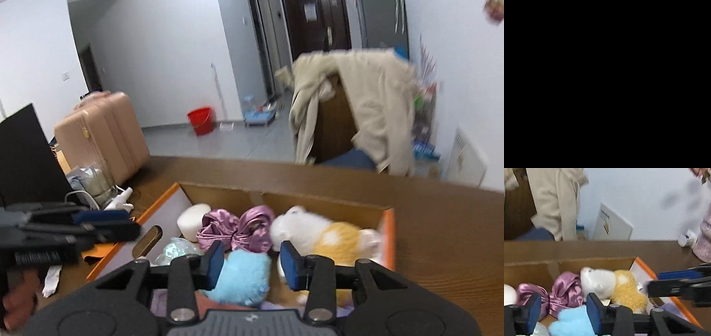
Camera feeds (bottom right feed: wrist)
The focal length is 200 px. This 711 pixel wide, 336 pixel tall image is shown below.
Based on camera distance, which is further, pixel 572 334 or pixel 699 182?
pixel 699 182

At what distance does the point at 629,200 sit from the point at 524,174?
26.23 inches

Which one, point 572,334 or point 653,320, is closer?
point 653,320

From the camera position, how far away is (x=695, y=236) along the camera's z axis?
0.755 m

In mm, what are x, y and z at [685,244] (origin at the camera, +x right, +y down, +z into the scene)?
(313, -27, 752)

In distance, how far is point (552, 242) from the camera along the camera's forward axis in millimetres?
525

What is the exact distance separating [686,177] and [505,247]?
83.2 cm

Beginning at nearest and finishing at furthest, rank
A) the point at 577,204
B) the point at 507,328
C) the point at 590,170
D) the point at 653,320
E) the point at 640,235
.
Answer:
the point at 507,328 → the point at 653,320 → the point at 577,204 → the point at 640,235 → the point at 590,170

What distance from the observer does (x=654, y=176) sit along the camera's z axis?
3.407ft

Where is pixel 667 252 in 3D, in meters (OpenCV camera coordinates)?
(0.209, 0.003, 0.674)

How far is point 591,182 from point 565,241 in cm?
124.9

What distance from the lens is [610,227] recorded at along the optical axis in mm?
1422

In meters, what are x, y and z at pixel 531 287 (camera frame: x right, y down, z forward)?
(-0.118, 0.057, 0.294)

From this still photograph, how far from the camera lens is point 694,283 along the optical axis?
17.0 cm

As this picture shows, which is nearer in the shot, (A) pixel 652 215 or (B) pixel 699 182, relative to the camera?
(B) pixel 699 182

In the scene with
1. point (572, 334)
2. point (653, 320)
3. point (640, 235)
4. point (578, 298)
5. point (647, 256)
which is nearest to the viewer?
point (653, 320)

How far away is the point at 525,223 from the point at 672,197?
0.754 m

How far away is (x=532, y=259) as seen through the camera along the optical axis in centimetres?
43.3

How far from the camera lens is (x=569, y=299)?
1.039 ft

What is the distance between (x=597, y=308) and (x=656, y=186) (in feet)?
3.411

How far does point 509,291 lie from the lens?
11.25 inches

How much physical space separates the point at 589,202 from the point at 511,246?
4.332 feet

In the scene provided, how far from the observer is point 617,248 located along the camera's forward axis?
594mm
